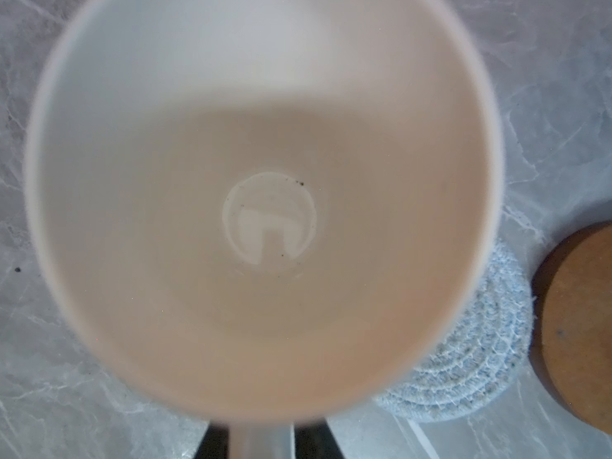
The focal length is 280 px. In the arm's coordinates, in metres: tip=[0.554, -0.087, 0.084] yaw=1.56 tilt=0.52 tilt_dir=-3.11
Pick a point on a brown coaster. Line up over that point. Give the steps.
Brown coaster: pixel (590, 384)
Spot straight below the gripper: (265, 403)
Offset right in the picture ~ 0.167 m
Offset up in the picture ~ -0.015 m (as if seen from straight overhead; perspective puts the point's pixel above the landing spot)
Picture right, in the arm's axes = (cos(yaw), sin(yaw)) = (cos(1.56), sin(1.56)) = (0.011, 1.000)
Picture up, in the arm's axes = (-sin(yaw), cos(yaw)) = (-1.000, 0.011)
Move = offset right * picture right + offset up * picture up = 0.167 * (0.011, 1.000) + (-0.015) * (-1.000, 0.011) = (0.017, 0.167) m
New position = tip + move = (0.554, -0.087) + (0.017, 0.167) = (0.571, 0.080) m
Distance to move = sqrt(0.017**2 + 0.167**2) = 0.168 m
Already lined up (within 0.02 m)? 0.168 >= 0.02, so no
